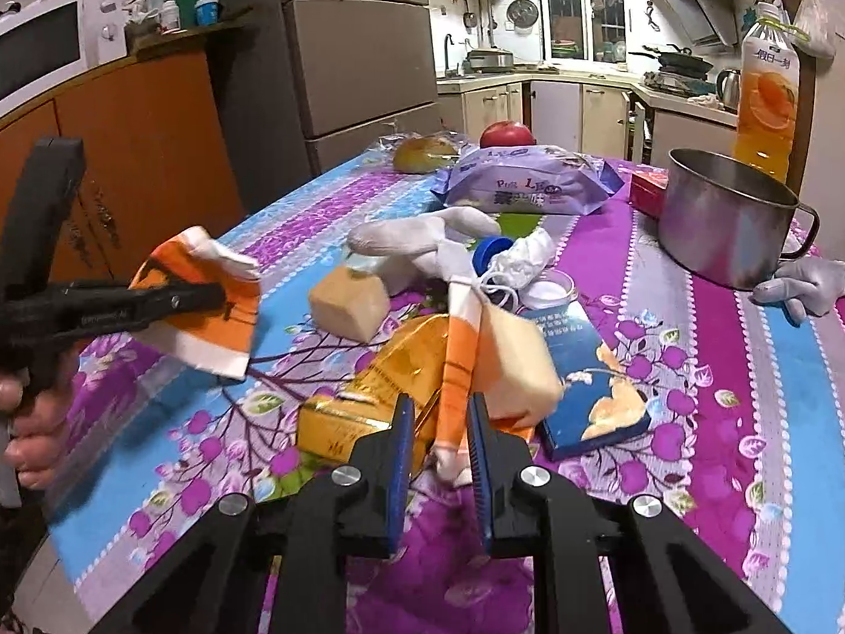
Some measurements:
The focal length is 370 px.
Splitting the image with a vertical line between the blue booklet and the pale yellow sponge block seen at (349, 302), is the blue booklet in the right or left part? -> Right.
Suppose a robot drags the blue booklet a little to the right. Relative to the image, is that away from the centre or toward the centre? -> Away from the centre.
